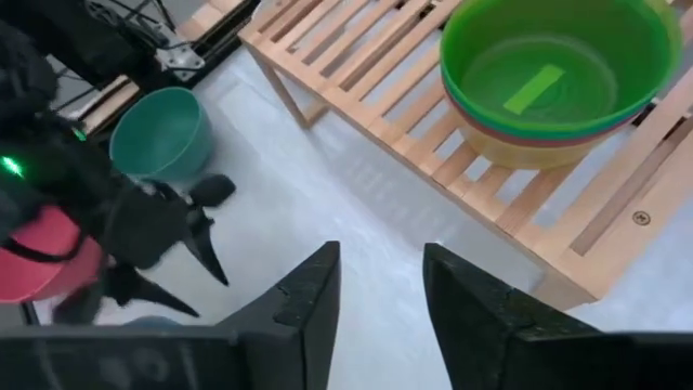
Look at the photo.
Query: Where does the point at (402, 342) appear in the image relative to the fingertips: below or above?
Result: Below.
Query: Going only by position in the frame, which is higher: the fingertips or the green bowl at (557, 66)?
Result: The green bowl at (557, 66).
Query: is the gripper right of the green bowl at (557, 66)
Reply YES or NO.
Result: NO.
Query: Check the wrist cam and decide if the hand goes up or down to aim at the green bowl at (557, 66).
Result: up
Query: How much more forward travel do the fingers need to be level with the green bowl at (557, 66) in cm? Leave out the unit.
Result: 15.0
